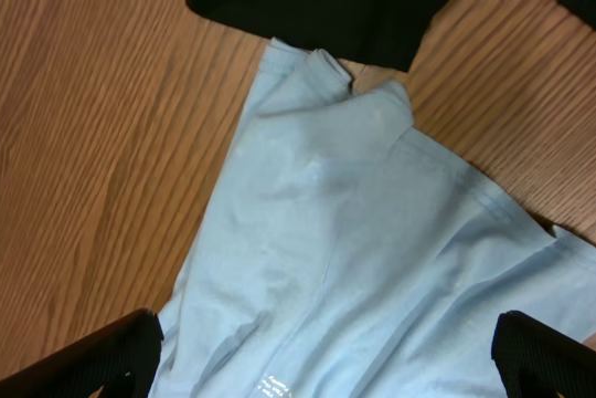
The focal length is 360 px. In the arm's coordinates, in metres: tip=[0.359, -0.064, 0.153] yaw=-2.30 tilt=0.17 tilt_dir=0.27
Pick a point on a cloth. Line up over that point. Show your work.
Cloth: at (368, 253)
Going straight down, the gripper lands at: (361, 171)
Error right in the image ≈ 0.007 m
Error up in the image ≈ -0.062 m
Image right, in the arm's axes = (cos(yaw), sin(yaw)) = (cos(-2.30), sin(-2.30)) = (-0.666, -0.746)
Image up, in the arm's axes = (-sin(yaw), cos(yaw)) = (0.746, -0.666)
Move = error right × image right + error up × image up = 0.007 × (-0.666, -0.746) + (-0.062) × (0.746, -0.666) = (-0.051, 0.036) m
New position = tip + move = (0.359, -0.064) + (-0.051, 0.036) = (0.308, -0.028) m
Distance to move = √((-0.051)² + 0.036²) = 0.062 m
Already lined up (within 0.02 m)? 0.062 ≥ 0.02, so no
